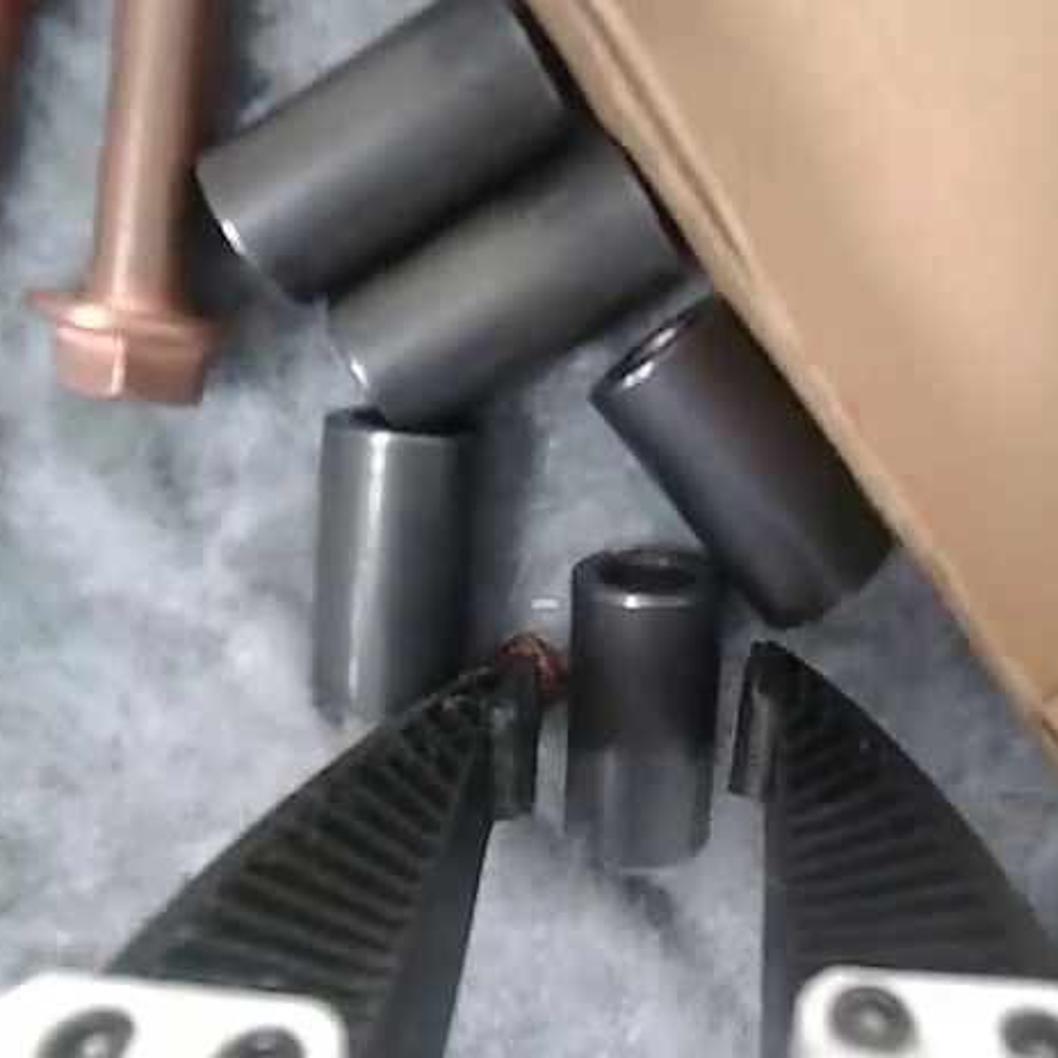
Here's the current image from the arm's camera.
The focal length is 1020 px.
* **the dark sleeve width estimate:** 0.017 metres
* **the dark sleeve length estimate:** 0.037 metres
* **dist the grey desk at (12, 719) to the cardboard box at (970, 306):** 0.127 metres
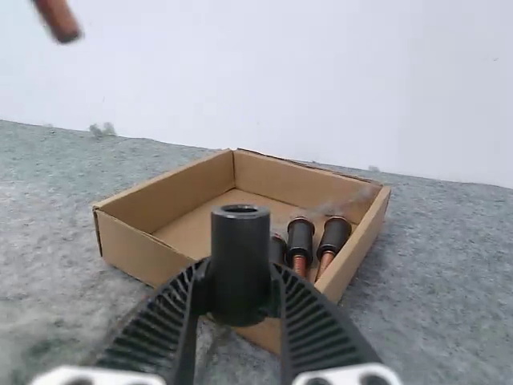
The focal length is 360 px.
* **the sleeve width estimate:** 0.019 metres
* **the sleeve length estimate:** 0.038 metres
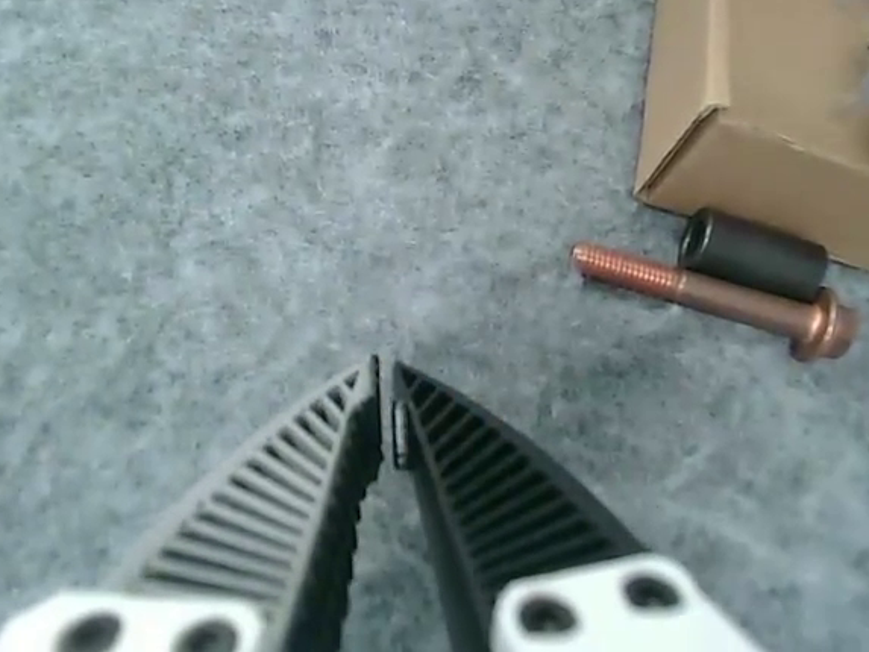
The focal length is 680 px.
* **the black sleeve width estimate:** 0.018 metres
